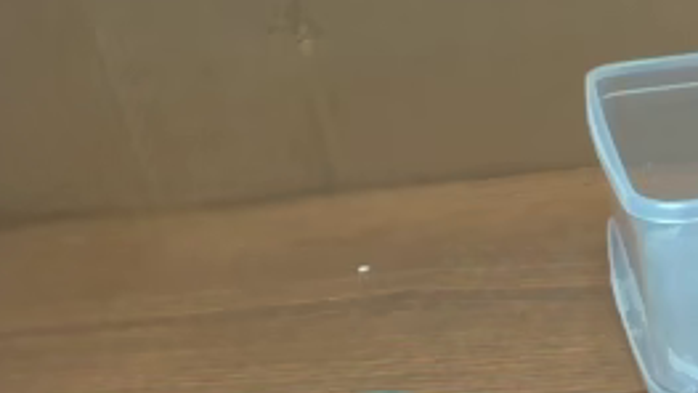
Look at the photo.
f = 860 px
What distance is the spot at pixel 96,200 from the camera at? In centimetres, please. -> 70.3 centimetres.
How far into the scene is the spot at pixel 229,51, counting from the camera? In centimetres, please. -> Its depth is about 62.5 centimetres.
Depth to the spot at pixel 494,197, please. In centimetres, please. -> 59.9 centimetres or so.
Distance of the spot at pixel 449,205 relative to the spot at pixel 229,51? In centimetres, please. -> It comes to 19.1 centimetres.
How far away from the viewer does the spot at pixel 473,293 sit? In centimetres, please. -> It's 48.9 centimetres away.
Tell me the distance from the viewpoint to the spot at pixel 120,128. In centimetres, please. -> Roughly 66.9 centimetres from the viewpoint.
